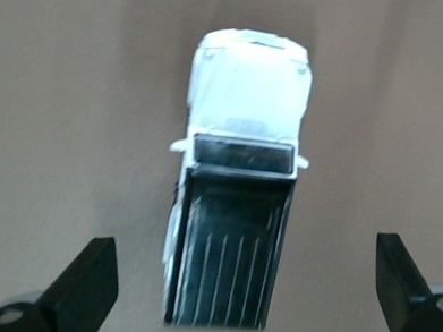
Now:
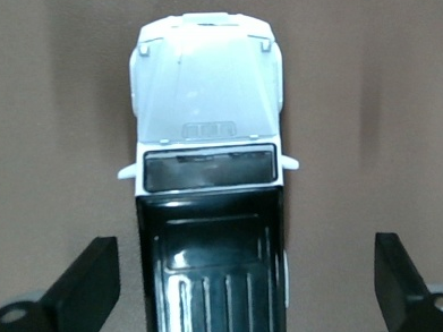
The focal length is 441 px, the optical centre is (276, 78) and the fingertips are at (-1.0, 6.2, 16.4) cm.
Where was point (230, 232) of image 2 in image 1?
[250, 206]
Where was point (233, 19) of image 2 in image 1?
[280, 42]
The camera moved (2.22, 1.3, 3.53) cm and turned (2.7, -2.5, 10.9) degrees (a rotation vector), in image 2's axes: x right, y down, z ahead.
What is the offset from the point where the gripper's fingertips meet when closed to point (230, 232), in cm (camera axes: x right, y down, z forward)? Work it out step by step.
Match in image 1: (250, 206)
Lens distortion: small
Corrected for the turn = (250, 206) rotated by (-2.7, 2.5, -10.9) degrees = (296, 230)
Disparity in x = 296 - 230 = 66 px
Pixels from centre = 296 - 276 = 20 px
Depth = (focal length * move right - pixels from centre * move ahead) / disparity = (441 * 2.22 - 20 * 3.53) / 66 = (979.02 - 70.6) / 66 = 908.42 / 66 = 13.8 cm
Right of the camera = (x - centre x) * depth / focal length = (230 - 276) * 13.8 / 441 = -1.4 cm
Down from the camera = (y - centre y) * depth / focal length = (232 - 78) * 13.8 / 441 = 4.8 cm
Offset = (right, down, depth) - fingertips = (-1.4, 4.8, 13.8) - (-1.0, 6.2, 16.4) = (-0.4, -1.4, -2.6) cm
Between the fingers? maybe
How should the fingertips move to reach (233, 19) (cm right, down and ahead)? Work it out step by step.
Match in image 1: (280, 42)
Lens distortion: small
Corrected for the turn = (280, 42) rotated by (-2.7, 2.5, -10.9) degrees = (294, 61)
Disparity in x = 294 - 233 = 61 px
Pixels from centre = 294 - 276 = 18 px
Depth = (focal length * move right - pixels from centre * move ahead) / disparity = (441 * 2.22 - 18 * 3.53) / 61 = (979.02 - 63.54) / 61 = 915.48 / 61 = 15.0 cm
Right of the camera = (x - centre x) * depth / focal length = (233 - 276) * 15.0 / 441 = -1.5 cm
Down from the camera = (y - centre y) * depth / focal length = (19 - 78) * 15.0 / 441 = -2.0 cm
Offset = (right, down, depth) - fingertips = (-1.5, -2.0, 15.0) - (-1.0, 6.2, 16.4) = (-0.5, -8.2, -1.4) cm
Between the fingers? no
